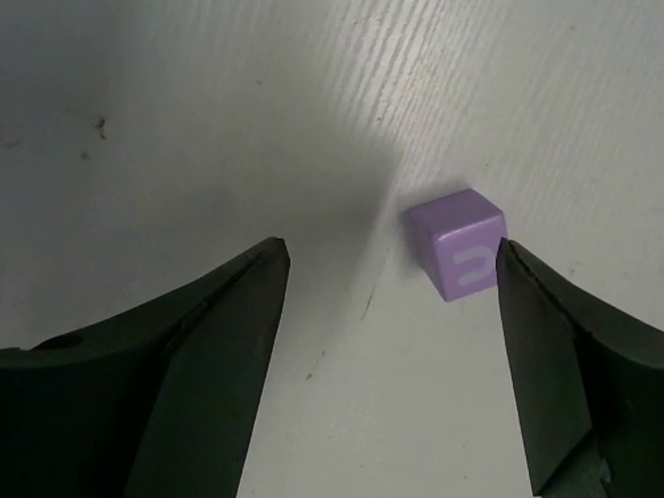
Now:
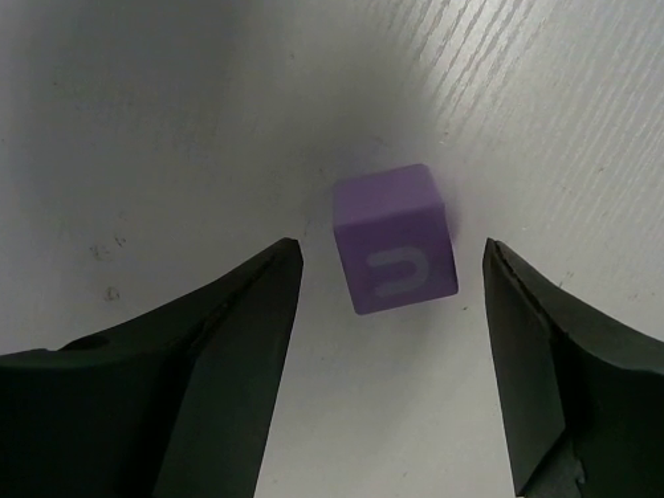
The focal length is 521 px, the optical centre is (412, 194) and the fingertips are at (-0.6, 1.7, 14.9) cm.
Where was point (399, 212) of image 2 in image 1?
[474, 221]
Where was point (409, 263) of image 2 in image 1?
[481, 258]
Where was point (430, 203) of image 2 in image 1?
[494, 213]
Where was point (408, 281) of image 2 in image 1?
[480, 272]
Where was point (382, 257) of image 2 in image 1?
[463, 255]
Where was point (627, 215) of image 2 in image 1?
[614, 213]
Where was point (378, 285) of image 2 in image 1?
[460, 276]
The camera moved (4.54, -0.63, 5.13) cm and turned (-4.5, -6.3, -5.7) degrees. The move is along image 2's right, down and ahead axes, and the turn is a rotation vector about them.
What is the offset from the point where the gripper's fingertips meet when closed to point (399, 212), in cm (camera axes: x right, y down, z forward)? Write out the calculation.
Same point in image 1: (474, 221)
Lens distortion: small
With the camera's turn undone = (474, 221) rotated by (4.5, 6.3, 5.7) degrees = (532, 189)
Shift in x = 532 − 399 = 133 px
Pixels from centre = 532 − 412 = 120 px
Depth = (focal length × move right − pixels from centre × move ahead) / shift = (521 × 4.54 − 120 × 5.13) / 133 = (2365.34 − 615.6) / 133 = 1749.74 / 133 = 13.2 cm
Right of the camera = (x − centre x) × depth / focal length = (399 − 412) × 13.2 / 521 = -0.3 cm
Down from the camera = (y − centre y) × depth / focal length = (212 − 194) × 13.2 / 521 = 0.5 cm
From the fingertips = (right, down, depth) − fingertips = (-0.3, 0.5, 13.2) − (-0.6, 1.7, 14.9) = (0.3, -1.2, -1.7) cm
Between the fingers? no
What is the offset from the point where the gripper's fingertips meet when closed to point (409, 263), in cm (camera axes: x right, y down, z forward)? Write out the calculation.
Same point in image 1: (481, 258)
Lens distortion: small
With the camera's turn undone = (481, 258) rotated by (4.5, 6.3, 5.7) degrees = (535, 227)
Shift in x = 535 − 409 = 126 px
Pixels from centre = 535 − 412 = 123 px
Depth = (focal length × move right − pixels from centre × move ahead) / shift = (521 × 4.54 − 123 × 5.13) / 126 = (2365.34 − 630.99) / 126 = 1734.35 / 126 = 13.8 cm
Right of the camera = (x − centre x) × depth / focal length = (409 − 412) × 13.8 / 521 = -0.1 cm
Down from the camera = (y − centre y) × depth / focal length = (263 − 194) × 13.8 / 521 = 1.8 cm
From the fingertips = (right, down, depth) − fingertips = (-0.1, 1.8, 13.8) − (-0.6, 1.7, 14.9) = (0.5, 0.1, -1.1) cm
Between the fingers? yes
